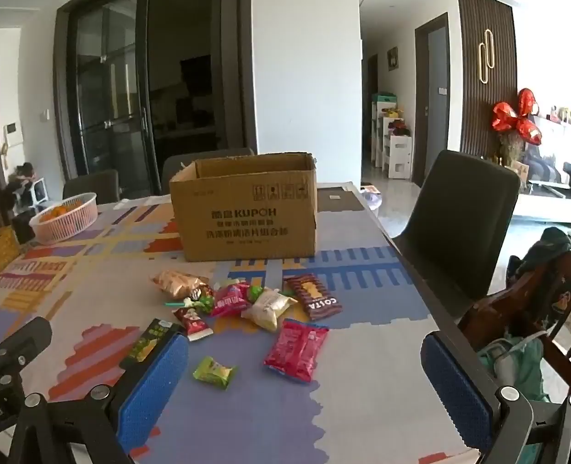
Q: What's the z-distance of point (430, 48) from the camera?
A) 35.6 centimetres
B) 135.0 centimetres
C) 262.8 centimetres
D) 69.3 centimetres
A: C
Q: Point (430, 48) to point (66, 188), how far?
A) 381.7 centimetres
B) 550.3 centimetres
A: A
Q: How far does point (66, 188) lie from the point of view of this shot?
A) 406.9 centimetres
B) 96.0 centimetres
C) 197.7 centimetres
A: B
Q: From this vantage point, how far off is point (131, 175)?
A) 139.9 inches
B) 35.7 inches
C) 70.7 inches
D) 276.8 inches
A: C
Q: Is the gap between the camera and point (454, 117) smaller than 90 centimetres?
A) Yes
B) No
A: B
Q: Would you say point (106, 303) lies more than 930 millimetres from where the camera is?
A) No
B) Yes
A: A
